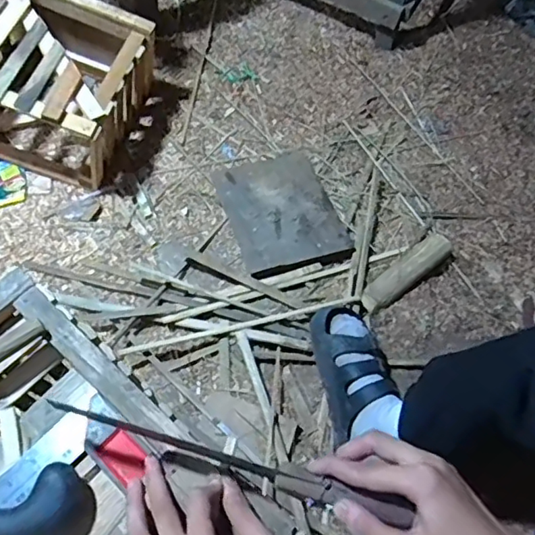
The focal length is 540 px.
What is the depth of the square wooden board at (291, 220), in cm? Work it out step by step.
Edges: (262, 160), (302, 264)
Real span ~ 21.9 cm
Span in the image = sqrt((302 - 262)**2 + (264 - 160)**2) = 111 px
Distance from the camera = focal length * real span / span in the image = 540 * 21.9 / 111 = 106.5 cm
